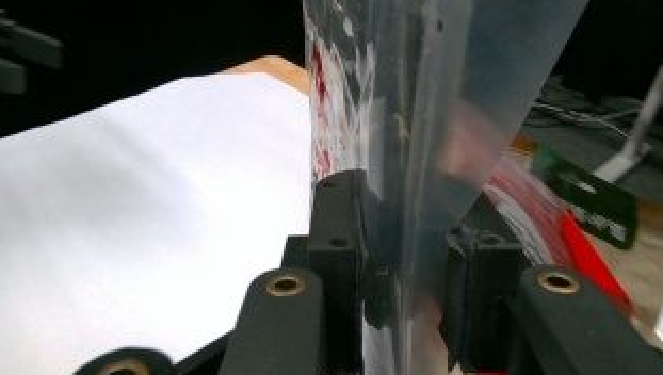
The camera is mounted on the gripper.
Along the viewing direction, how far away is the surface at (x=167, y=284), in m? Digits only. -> 0.42
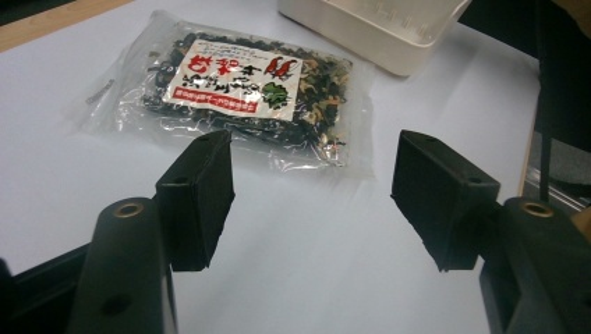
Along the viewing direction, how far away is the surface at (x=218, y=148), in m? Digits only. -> 0.09
